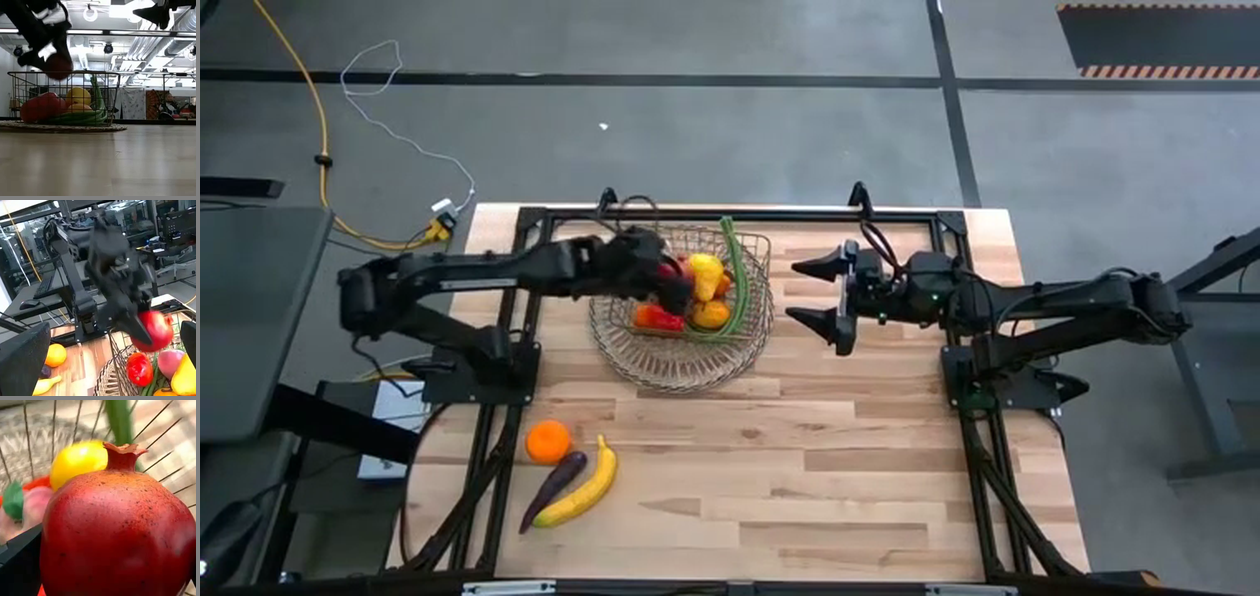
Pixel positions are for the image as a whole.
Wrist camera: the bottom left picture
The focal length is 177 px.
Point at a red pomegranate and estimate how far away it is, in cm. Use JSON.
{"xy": [117, 525], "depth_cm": 6.4}
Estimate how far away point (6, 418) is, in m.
0.258
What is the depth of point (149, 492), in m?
0.074
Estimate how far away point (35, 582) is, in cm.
7.9
